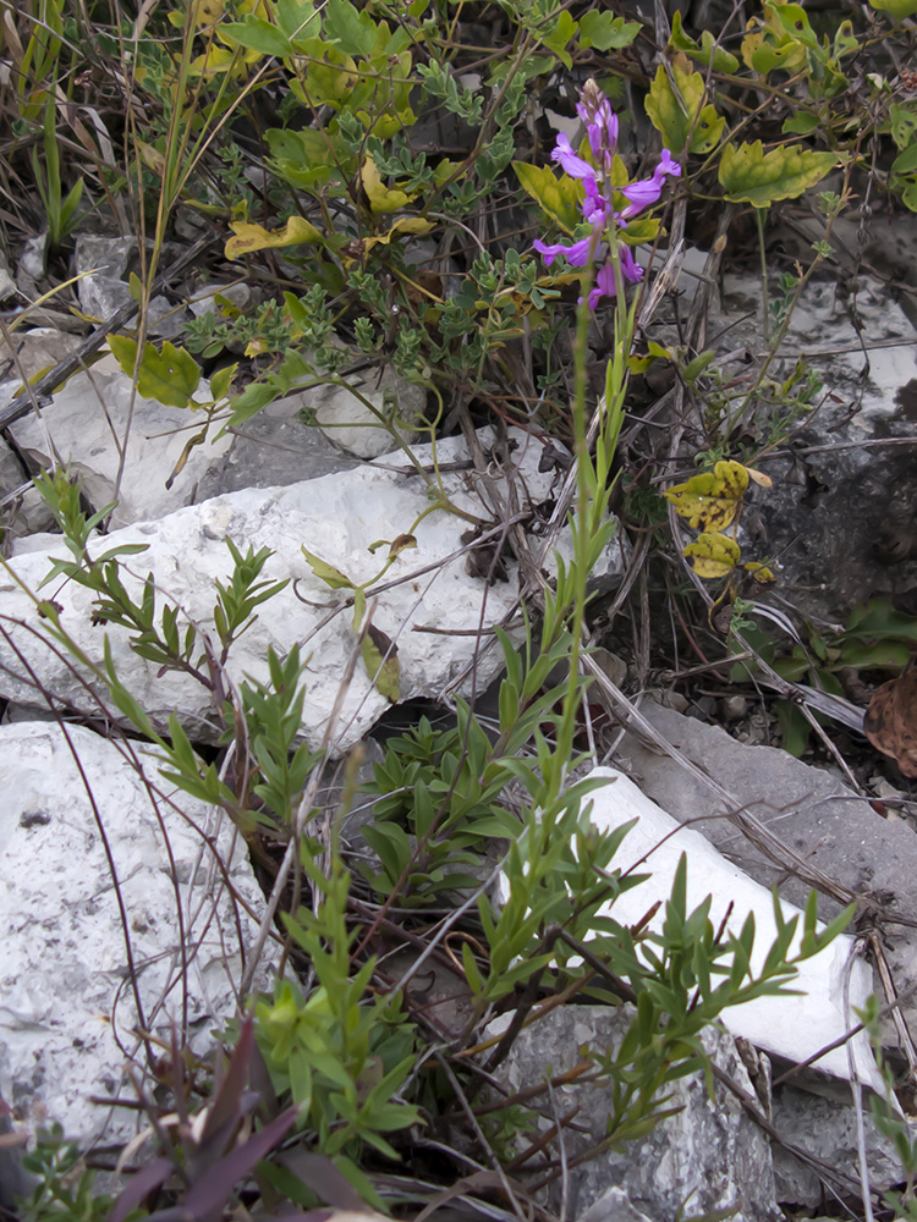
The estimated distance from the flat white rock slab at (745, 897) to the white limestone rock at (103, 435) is 25.9 cm.
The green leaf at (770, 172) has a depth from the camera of 39.7 cm.
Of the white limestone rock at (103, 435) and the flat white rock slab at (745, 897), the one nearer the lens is the flat white rock slab.
